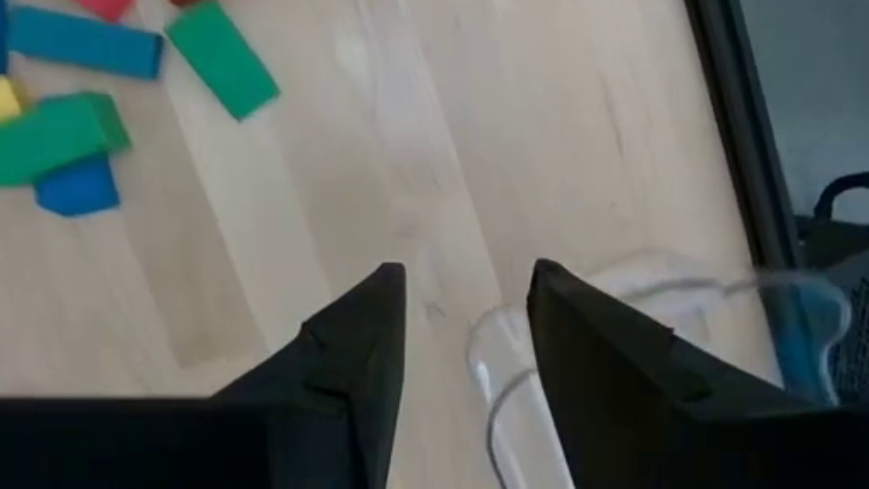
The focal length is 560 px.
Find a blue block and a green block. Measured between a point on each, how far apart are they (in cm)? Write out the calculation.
Blue block: pixel (53, 36), depth ≈ 28.0 cm
Green block: pixel (206, 38), depth ≈ 28.4 cm
Gap across the image ≈ 7.7 cm
Depth gap = 28.4 - 28.0 = 0.4 cm
Total distance = sqrt(gap across the image^2 + depth gap^2) = sqrt(7.7^2 + 0.4^2) = 7.7 cm
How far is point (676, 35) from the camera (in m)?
0.327
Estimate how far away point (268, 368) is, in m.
0.064
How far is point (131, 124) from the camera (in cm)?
30.0
